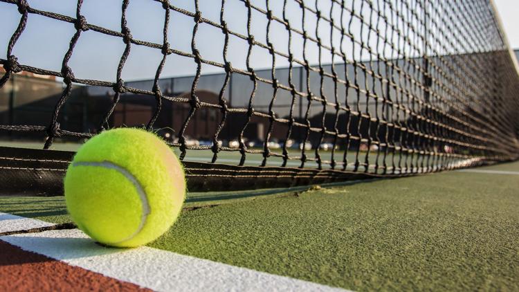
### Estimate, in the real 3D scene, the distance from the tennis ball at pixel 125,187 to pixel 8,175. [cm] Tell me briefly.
Looks like 8.6 centimetres.

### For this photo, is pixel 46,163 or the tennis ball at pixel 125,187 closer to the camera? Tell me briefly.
the tennis ball at pixel 125,187

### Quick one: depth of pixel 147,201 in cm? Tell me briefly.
Roughly 33.1 centimetres.

